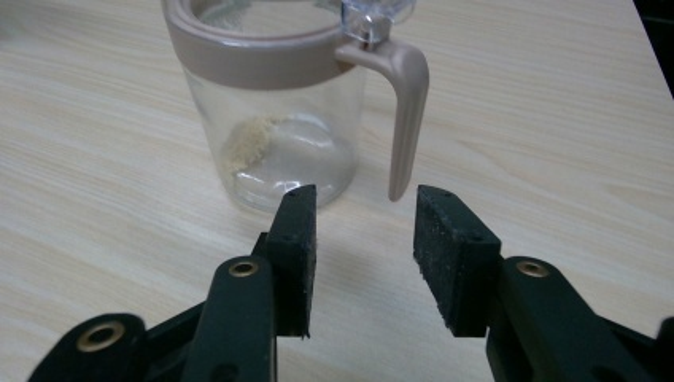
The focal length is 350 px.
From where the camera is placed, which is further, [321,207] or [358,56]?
[321,207]

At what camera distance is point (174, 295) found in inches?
6.02

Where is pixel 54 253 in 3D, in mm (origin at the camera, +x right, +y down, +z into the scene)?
(-134, 30, 163)

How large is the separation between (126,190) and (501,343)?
19.2 centimetres

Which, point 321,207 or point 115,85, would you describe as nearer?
point 321,207

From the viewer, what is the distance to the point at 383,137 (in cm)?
22.0

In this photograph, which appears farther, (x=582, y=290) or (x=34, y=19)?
(x=34, y=19)

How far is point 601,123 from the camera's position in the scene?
0.237m

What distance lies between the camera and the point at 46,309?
14.6 centimetres

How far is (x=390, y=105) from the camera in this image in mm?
240

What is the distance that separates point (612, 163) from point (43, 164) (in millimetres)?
340

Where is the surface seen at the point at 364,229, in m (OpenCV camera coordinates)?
(0.014, 0.020, 0.177)

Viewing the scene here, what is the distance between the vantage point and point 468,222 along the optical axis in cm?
8.0

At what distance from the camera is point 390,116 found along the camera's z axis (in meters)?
0.233

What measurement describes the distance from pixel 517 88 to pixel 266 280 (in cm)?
26.2

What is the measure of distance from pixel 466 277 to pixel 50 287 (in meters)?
0.176

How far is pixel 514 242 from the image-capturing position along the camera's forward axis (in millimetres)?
175
